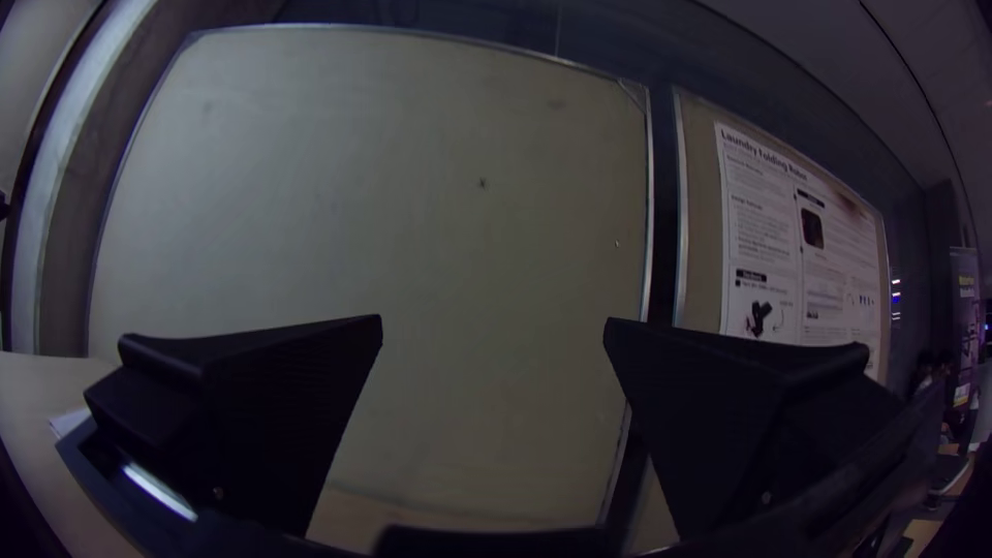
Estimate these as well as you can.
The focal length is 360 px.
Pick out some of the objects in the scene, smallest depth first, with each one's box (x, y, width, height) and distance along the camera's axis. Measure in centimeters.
1. white paper: [716, 125, 84, 219], 70.8 cm
2. beige bulletin board: [89, 25, 562, 505], 71.5 cm

